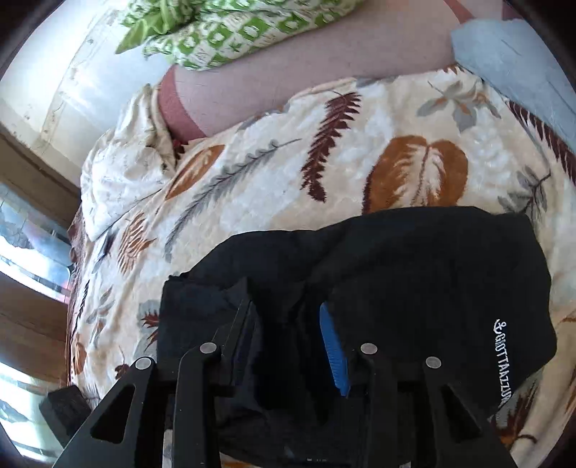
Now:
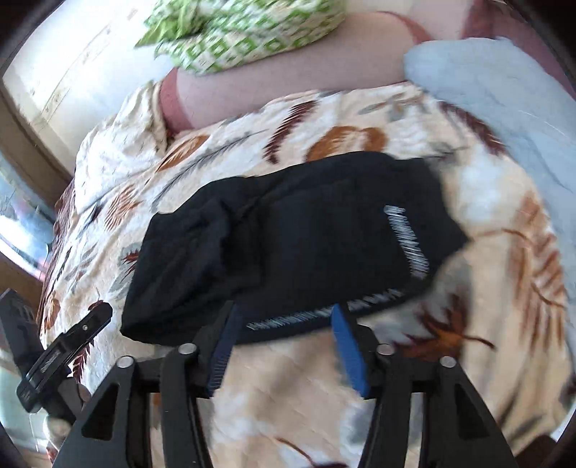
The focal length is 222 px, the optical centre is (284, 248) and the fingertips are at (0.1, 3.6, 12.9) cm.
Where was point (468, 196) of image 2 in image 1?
[560, 264]
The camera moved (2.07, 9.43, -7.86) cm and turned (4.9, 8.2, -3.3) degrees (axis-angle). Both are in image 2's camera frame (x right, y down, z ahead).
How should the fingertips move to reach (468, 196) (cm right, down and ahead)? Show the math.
Same point in image 1: (560, 264)
Lens distortion: too large to triangulate
Estimated depth ≈ 18.5 cm
Right of the camera ≈ 21.2 cm
Down from the camera ≈ -5.9 cm
From the fingertips = (right, down, depth) - fingertips = (21.2, -5.9, 18.5) - (0.1, 3.6, 12.9) = (21.1, -9.5, 5.6) cm
Would closing now pinch that exact spot? no
